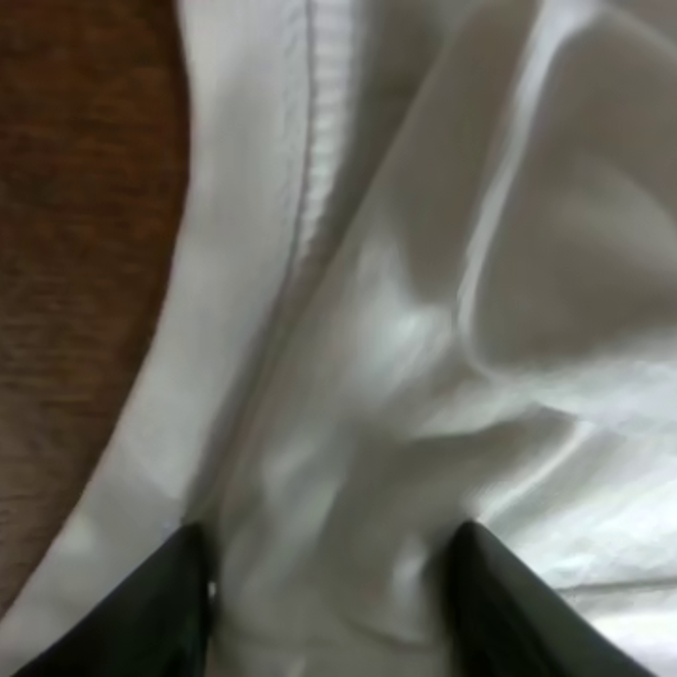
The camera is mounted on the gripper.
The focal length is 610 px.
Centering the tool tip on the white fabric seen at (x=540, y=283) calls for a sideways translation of 3 centimetres right.
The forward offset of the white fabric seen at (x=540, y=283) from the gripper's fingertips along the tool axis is 1 centimetre.
